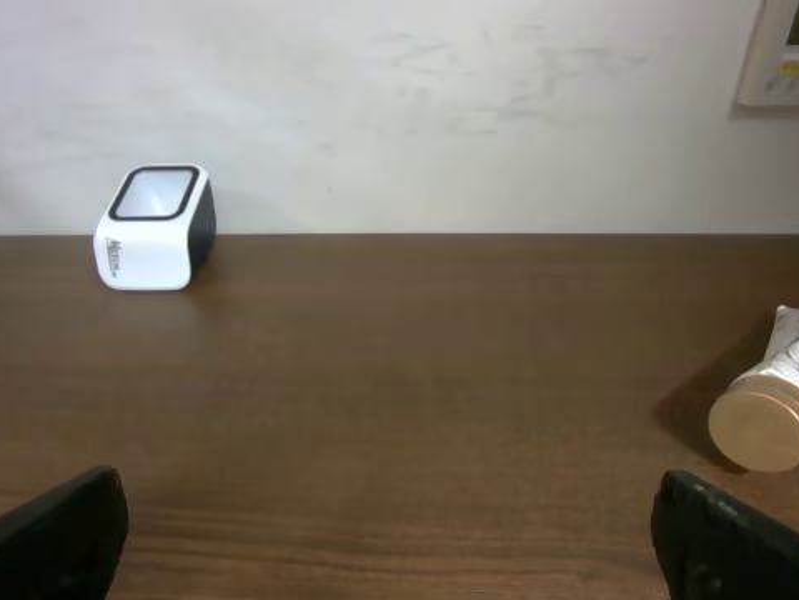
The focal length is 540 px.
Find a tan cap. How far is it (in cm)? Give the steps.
Location: (763, 415)
Endpoints: (741, 466), (784, 381)
Apparent size = sqrt((784 - 741)^2 + (466 - 381)^2) = 95 px
Real size ≈ 5.3 cm
Distance = focal length * real size / apparent size = 540 * 5.3 / 95 = 30.1 cm
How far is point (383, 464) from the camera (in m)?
0.32
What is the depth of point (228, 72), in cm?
55.2
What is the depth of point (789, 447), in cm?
28.6
